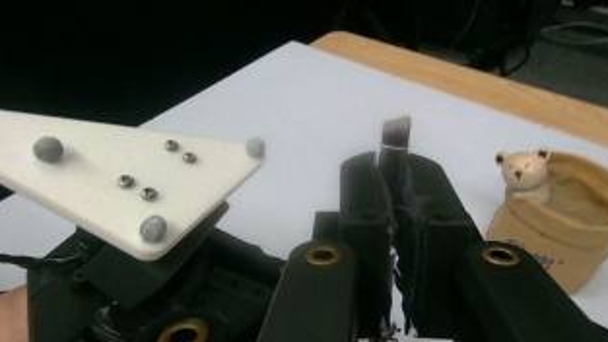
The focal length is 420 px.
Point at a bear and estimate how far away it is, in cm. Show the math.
Pixel: (525, 166)
Edges: (523, 152), (523, 199)
Size in the image = 199 - 152 = 47 px
Physical size ≈ 3.1 cm
Distance from the camera = focal length * physical size / size in the image = 420 * 3.1 / 47 = 27.7 cm
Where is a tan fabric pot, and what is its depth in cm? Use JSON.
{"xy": [568, 228], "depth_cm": 26.2}
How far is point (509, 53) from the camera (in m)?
1.78
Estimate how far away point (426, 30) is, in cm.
175.1
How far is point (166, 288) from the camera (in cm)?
15.4
